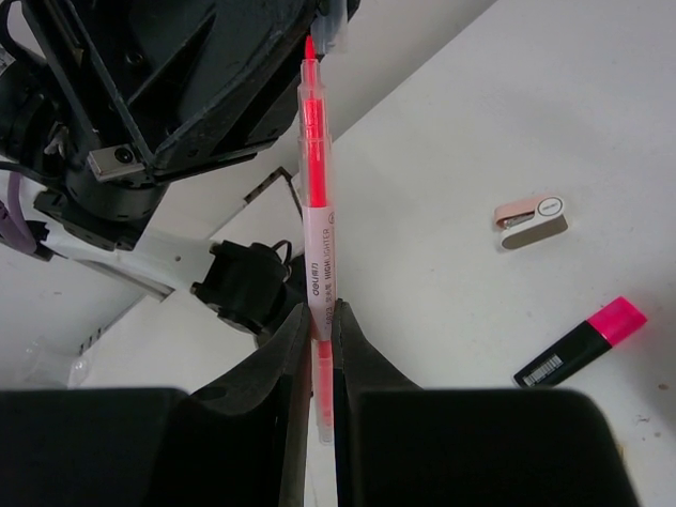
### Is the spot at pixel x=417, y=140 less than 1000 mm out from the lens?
yes

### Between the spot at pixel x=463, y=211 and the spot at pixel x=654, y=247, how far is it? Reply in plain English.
About 179 mm apart.

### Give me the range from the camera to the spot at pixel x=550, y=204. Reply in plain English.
Somewhere near 377 mm.

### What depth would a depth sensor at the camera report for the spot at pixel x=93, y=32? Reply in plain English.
Estimated at 143 mm.

